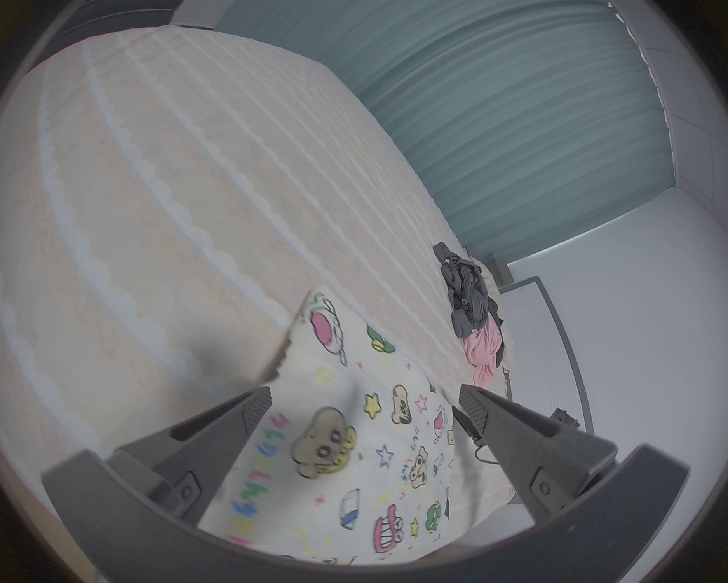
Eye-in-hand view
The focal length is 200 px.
So which is further, the point at (x=489, y=256) or the point at (x=224, y=162)?
Answer: The point at (x=489, y=256).
How far off is the point at (x=460, y=330) from whoever took this picture?
Answer: Around 51.7 cm.
How far does the point at (x=359, y=150) lie from the point of view of this shot?
Answer: Around 46.4 cm.
The point at (x=368, y=470) or the point at (x=502, y=184): which one is farther away from the camera?
Answer: The point at (x=502, y=184).
